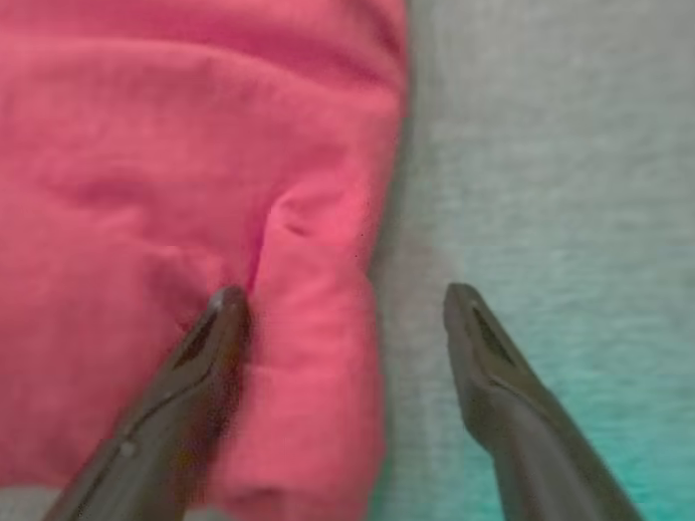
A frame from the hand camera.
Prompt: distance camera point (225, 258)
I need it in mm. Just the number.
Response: 109

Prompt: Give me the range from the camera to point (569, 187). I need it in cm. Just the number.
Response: 11.6

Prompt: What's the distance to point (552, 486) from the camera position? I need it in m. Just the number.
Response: 0.066

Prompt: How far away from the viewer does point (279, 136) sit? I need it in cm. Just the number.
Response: 11.0

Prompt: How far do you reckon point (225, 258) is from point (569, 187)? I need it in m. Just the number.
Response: 0.081

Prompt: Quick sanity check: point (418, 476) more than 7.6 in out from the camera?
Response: no

